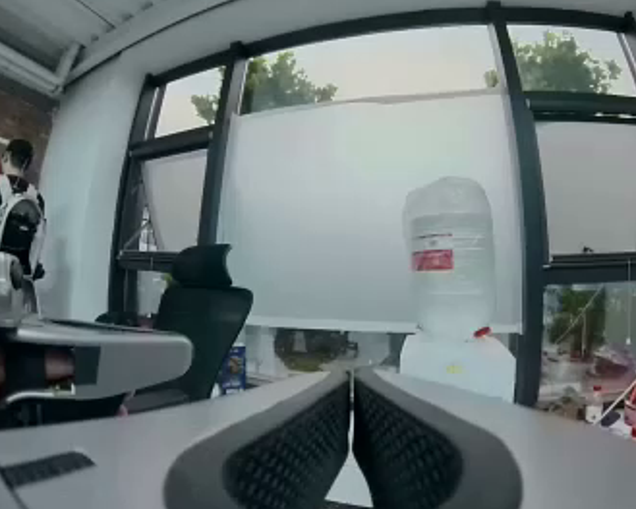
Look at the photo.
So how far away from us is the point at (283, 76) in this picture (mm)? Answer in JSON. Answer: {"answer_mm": 1663}
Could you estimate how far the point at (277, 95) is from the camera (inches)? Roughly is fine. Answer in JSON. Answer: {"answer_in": 66}
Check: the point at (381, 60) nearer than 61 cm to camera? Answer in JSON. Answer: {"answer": false}
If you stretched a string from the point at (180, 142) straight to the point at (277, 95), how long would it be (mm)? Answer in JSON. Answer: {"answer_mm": 719}
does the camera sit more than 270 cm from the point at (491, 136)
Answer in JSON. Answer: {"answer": false}
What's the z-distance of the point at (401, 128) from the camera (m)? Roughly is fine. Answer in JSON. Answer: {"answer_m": 1.36}
